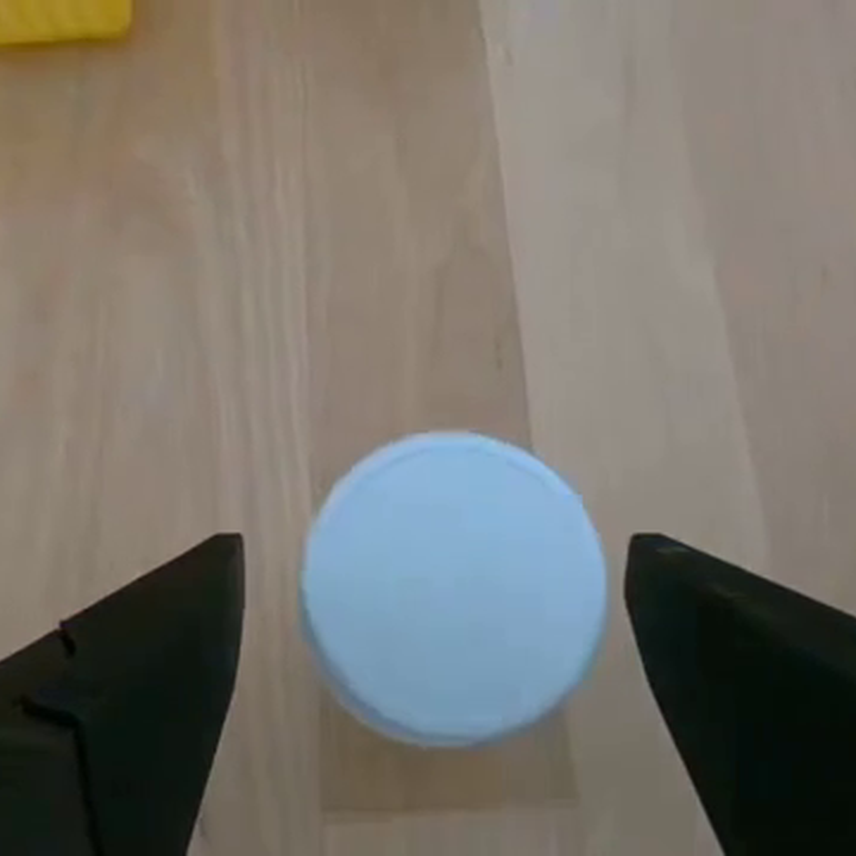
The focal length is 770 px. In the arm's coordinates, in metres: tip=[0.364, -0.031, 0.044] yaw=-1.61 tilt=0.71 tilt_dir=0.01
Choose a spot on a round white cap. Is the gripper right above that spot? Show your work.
Round white cap: pixel (457, 569)
Going straight down, the gripper lands at: (432, 562)
Error right in the picture ≈ 0.002 m
Error up in the picture ≈ -0.005 m
Picture right, in the arm's axes = (cos(yaw), sin(yaw)) = (cos(-1.61), sin(-1.61)) = (-0.039, -0.999)
Picture up, in the arm's axes = (-sin(yaw), cos(yaw)) = (0.999, -0.039)
Move = error right × picture right + error up × picture up = 0.002 × (-0.039, -0.999) + (-0.005) × (0.999, -0.039) = (-0.005, -0.002) m
Target = tip + move = (0.364, -0.031) + (-0.005, -0.002) = (0.359, -0.033) m
Distance to move = √((-0.005)² + (-0.002)²) = 0.005 m
Lined up (within 0.02 m)? 0.005 < 0.02, so yes
